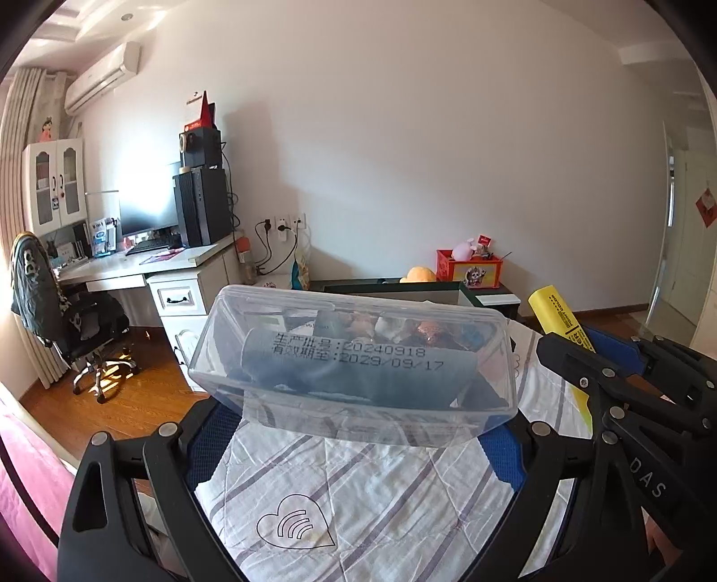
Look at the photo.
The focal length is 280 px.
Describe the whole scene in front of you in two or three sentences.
A black gripper with blue pads holds a clear plastic container with printed text above a white cloth with grey stripes. Behind it is a room with a plain pale wall, a wooden floor and a white desk with a monitor and black speaker-like boxes on it. An office chair stands by the desk, and an air conditioner is mounted high on the wall.
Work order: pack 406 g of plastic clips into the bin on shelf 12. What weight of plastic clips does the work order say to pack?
The work order says to pack 406 g of plastic clips.
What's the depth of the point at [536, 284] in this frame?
5.4 feet
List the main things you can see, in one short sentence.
I can see a clear plastic container, a striped cloth, a desk with a monitor, an office chair, a white cabinet, an air conditioner and a red box.
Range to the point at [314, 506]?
0.7 feet
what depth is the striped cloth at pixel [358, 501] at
0.7 feet
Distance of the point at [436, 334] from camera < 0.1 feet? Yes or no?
no
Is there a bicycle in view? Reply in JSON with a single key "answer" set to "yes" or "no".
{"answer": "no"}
